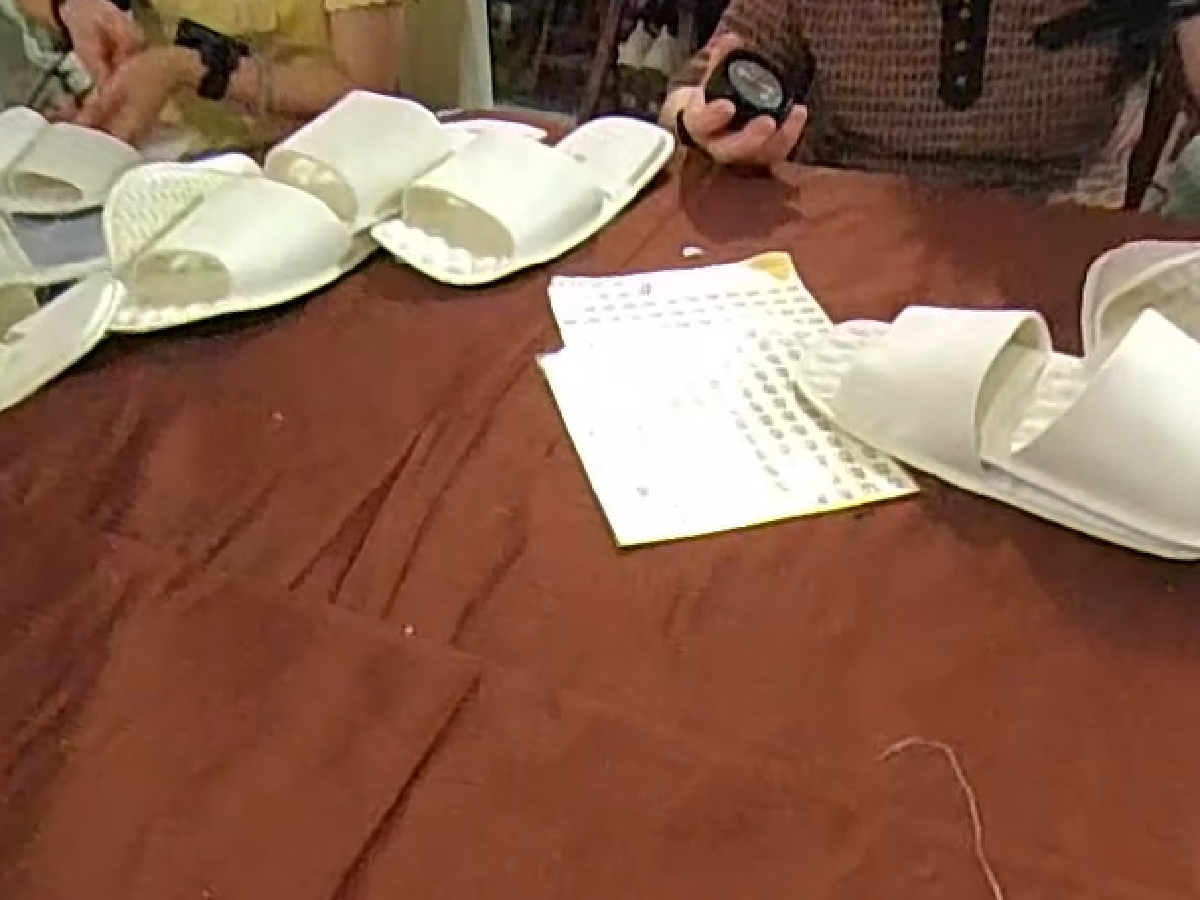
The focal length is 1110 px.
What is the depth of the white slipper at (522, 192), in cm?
80.4
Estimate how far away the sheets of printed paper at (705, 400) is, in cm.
64.9
